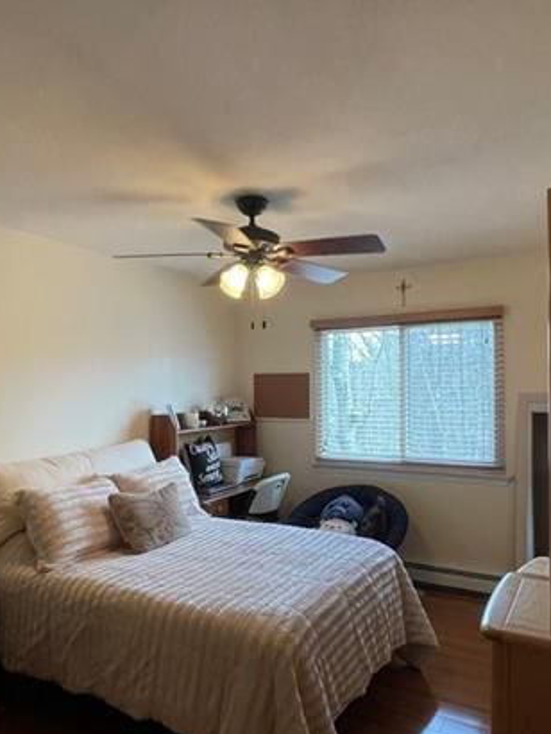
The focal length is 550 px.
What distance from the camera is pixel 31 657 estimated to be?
2329mm

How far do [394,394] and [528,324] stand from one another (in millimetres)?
1052

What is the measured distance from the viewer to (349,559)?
103 inches

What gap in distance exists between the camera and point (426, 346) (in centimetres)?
416

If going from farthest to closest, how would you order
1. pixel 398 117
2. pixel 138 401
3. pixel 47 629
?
pixel 138 401, pixel 47 629, pixel 398 117

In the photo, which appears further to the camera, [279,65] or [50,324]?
[50,324]

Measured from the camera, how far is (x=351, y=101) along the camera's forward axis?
179 centimetres

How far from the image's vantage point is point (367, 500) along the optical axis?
13.7 ft

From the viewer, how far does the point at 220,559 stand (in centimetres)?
260

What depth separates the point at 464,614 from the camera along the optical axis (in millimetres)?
3486

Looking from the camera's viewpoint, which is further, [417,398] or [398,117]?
[417,398]

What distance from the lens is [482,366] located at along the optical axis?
3.96m

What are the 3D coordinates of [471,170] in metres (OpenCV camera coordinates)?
(0.81, -0.81, 2.37)

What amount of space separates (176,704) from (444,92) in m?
2.26

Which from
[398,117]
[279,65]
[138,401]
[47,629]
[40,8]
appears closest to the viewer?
[40,8]

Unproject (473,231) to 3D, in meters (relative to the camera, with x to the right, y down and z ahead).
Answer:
(1.15, -0.77, 3.30)

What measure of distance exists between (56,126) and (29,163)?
0.38 meters

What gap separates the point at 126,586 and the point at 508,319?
9.92ft

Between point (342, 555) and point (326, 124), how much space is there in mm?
1899

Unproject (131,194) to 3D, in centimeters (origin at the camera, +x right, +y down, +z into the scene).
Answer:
(-66, -77, 254)

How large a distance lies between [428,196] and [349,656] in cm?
208

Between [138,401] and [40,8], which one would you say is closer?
[40,8]

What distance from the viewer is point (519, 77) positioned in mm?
1676
